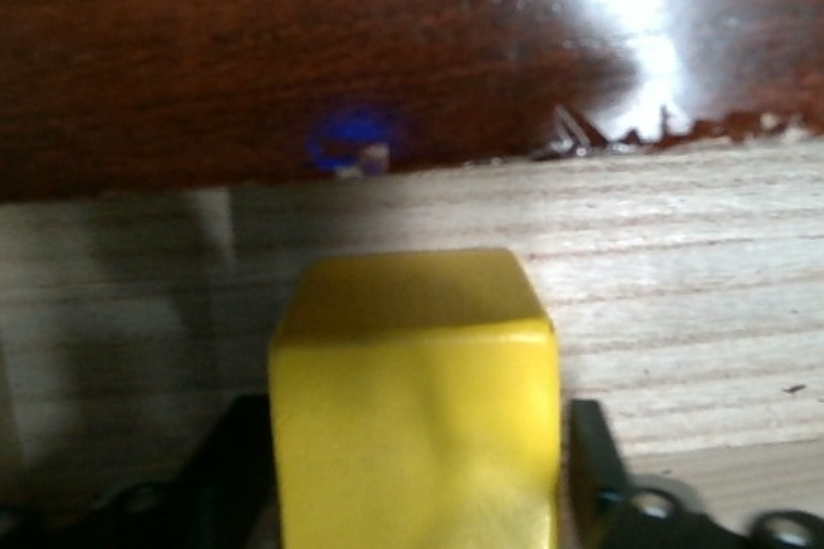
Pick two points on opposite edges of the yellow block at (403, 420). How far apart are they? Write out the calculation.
True span ≈ 5.1 cm
Edges: (273, 431), (559, 408)
Apparent span = sqrt((559 - 273)^2 + (431 - 408)^2) = 287 px
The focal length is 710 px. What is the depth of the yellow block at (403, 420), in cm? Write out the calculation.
Distance = focal length * true span / apparent span = 710 * 5.1 / 287 = 12.6 cm
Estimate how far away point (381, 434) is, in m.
0.124
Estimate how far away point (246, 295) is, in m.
0.167
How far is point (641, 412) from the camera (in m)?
0.181
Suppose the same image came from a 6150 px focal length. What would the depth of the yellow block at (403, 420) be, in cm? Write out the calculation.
Distance = focal length * true span / apparent span = 6150 * 5.1 / 287 = 109.3 cm
